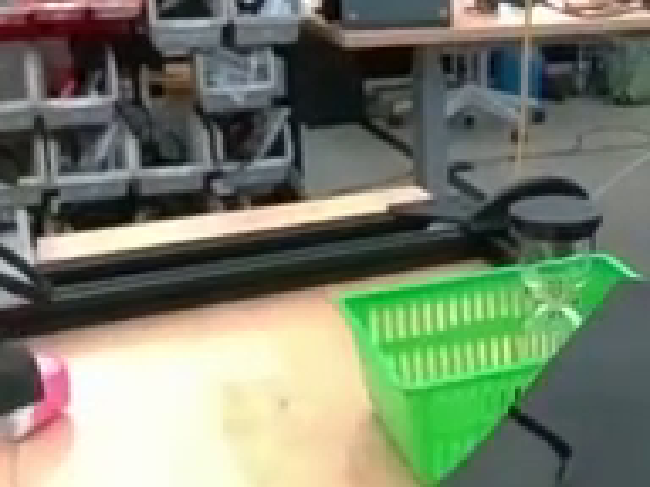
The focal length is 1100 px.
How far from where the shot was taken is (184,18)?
2252 mm

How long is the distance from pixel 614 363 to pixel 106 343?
611mm

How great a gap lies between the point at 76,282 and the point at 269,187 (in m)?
1.675

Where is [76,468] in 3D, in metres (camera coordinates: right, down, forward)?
(-0.109, 0.101, 0.547)

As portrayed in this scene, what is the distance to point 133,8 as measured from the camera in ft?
7.365

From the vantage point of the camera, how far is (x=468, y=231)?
758mm

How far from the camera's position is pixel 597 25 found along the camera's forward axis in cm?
235.0

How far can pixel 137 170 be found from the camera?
2.309 m

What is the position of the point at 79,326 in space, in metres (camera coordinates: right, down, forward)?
(-0.140, 0.047, 0.700)

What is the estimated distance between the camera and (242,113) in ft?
7.793

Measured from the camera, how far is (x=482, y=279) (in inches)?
22.87

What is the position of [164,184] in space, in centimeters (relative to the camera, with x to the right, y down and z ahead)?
(-31.3, -12.6, 233.7)

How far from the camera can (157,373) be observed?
636mm

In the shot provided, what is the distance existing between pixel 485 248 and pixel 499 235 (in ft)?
0.044

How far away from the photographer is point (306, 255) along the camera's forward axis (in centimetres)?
74.5

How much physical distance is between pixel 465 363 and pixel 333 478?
0.106m
